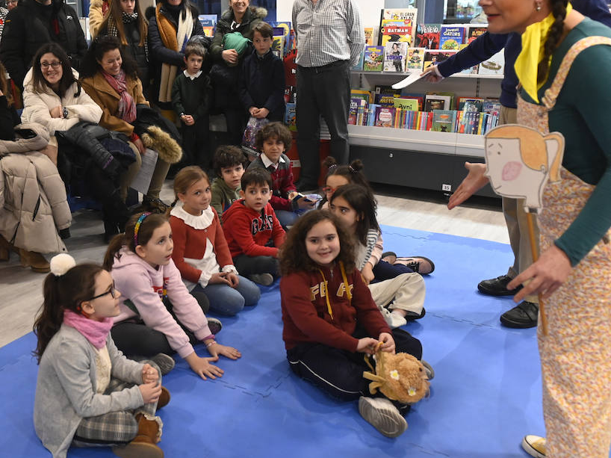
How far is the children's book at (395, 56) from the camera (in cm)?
563.7
